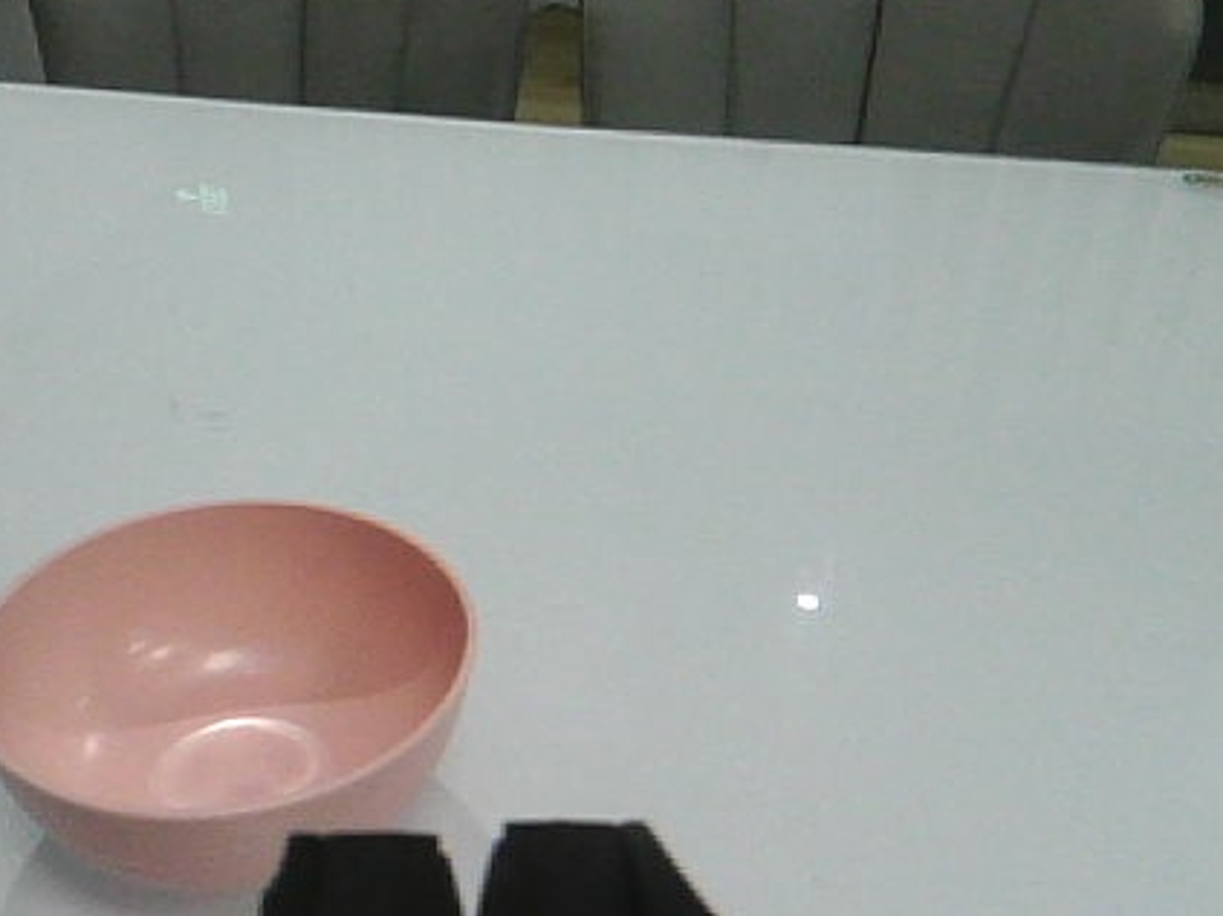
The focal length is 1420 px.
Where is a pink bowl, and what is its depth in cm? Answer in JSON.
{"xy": [218, 680], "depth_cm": 43.5}
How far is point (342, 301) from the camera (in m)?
0.697
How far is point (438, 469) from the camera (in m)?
0.568
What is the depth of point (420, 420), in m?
0.601
